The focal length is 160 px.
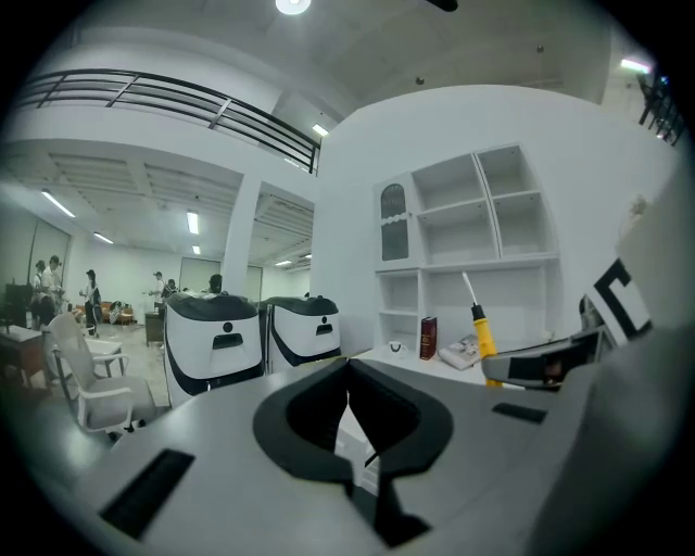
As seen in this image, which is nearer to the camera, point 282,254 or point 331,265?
point 331,265

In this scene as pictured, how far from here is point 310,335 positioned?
1116mm

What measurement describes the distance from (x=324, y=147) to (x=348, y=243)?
78.15 inches

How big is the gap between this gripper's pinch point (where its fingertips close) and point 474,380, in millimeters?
764

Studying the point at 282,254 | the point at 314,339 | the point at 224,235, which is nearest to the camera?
the point at 314,339

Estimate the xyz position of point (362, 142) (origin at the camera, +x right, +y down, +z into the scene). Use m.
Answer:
(0.190, -1.633, 1.657)

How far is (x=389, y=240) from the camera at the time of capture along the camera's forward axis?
1.01 meters

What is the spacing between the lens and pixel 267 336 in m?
1.19

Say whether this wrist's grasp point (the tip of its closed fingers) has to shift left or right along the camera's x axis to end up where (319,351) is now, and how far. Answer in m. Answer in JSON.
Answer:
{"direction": "left", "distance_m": 0.206}

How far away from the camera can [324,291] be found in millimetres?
1858

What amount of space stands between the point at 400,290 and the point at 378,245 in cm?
38.0

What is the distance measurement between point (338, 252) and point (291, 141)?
7.239 ft

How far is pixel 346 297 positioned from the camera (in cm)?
159.5

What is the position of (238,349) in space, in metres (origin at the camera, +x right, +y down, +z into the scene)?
(-0.604, 0.403, 0.779)

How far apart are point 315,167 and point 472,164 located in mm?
2483

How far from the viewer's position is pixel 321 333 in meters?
1.20

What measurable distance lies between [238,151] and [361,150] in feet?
4.69

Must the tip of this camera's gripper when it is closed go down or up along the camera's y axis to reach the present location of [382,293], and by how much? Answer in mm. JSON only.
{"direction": "down", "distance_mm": 57}

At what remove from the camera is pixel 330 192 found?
1.98 metres

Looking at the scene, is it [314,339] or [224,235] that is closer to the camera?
[314,339]

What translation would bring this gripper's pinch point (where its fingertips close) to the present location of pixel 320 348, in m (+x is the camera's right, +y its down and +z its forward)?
(-0.200, 0.480, 1.059)

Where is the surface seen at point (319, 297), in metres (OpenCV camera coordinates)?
(-0.210, 0.156, 1.273)

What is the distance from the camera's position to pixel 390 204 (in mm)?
1029

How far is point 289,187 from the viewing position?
6.278 ft

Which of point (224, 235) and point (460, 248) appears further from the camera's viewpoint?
point (224, 235)

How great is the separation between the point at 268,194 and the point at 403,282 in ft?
7.14

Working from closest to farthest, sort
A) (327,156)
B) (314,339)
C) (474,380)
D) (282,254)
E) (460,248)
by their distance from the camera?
(474,380) < (460,248) < (314,339) < (327,156) < (282,254)
